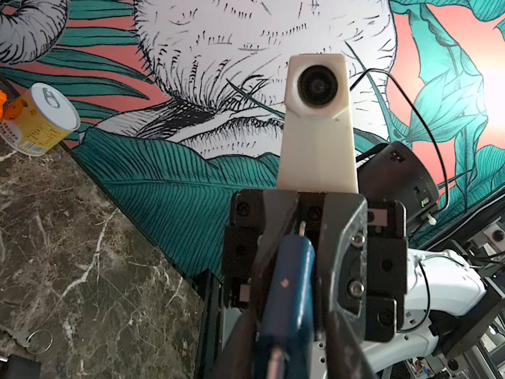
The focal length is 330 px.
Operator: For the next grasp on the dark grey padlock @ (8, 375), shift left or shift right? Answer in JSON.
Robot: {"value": "left"}
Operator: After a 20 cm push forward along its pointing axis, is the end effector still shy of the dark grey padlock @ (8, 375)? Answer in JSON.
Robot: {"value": false}
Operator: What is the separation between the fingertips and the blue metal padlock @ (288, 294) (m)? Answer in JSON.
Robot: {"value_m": 0.010}
